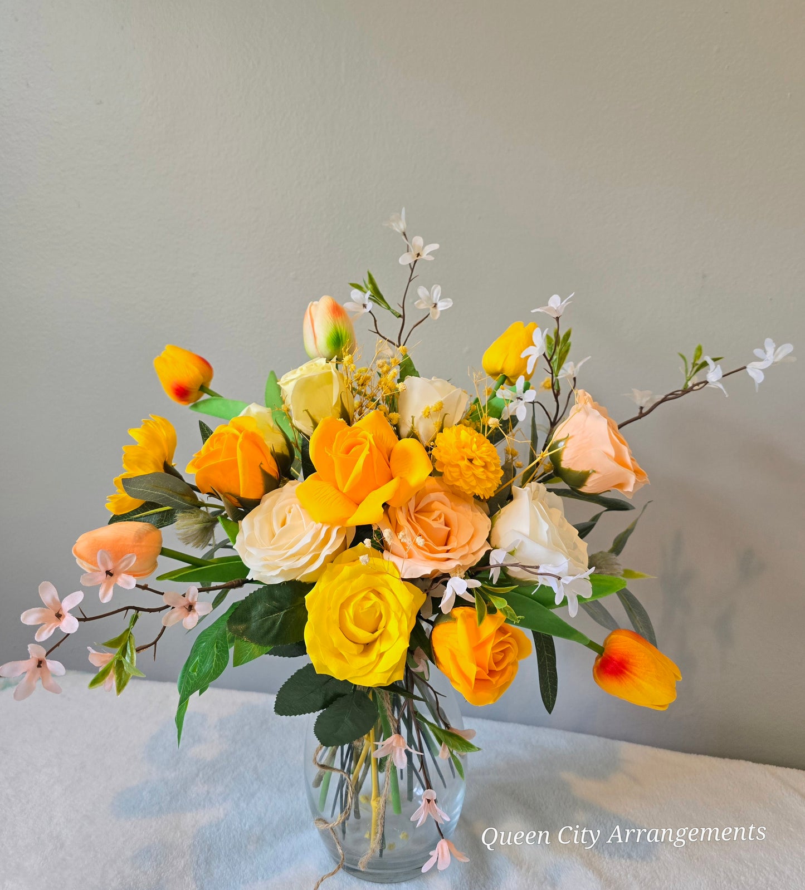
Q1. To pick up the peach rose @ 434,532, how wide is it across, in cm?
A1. My estimate is 7.1 cm.

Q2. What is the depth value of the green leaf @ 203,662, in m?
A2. About 0.561 m.

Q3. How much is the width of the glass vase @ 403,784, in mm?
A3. Looks like 133 mm.

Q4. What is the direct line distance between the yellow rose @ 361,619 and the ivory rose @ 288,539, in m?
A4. roughly 0.070 m

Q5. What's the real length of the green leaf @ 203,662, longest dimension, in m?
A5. That's around 0.104 m.

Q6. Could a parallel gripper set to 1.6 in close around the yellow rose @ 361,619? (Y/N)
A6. N

